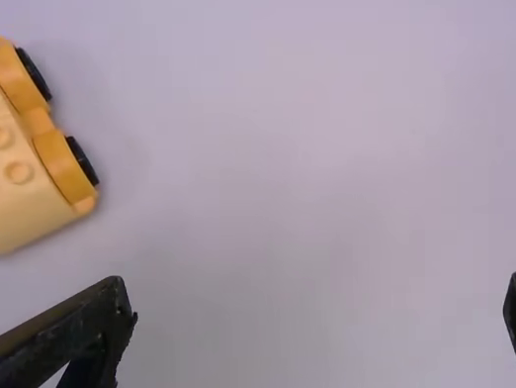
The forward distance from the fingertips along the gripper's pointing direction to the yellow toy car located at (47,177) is 2.7 inches.
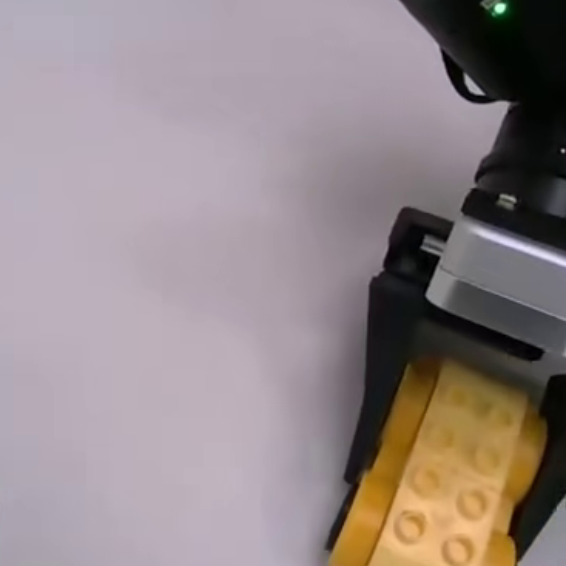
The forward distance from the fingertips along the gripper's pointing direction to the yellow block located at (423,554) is 2.5 inches.
